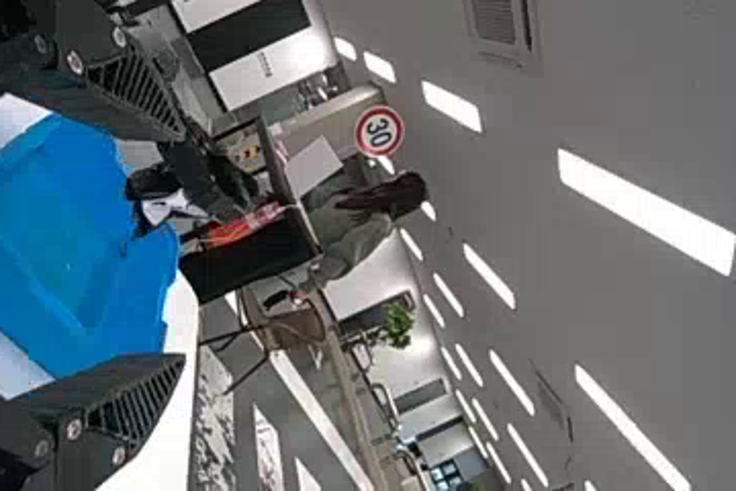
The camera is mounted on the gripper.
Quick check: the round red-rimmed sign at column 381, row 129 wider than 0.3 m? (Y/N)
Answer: Y
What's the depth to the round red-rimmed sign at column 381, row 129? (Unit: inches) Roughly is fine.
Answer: 152
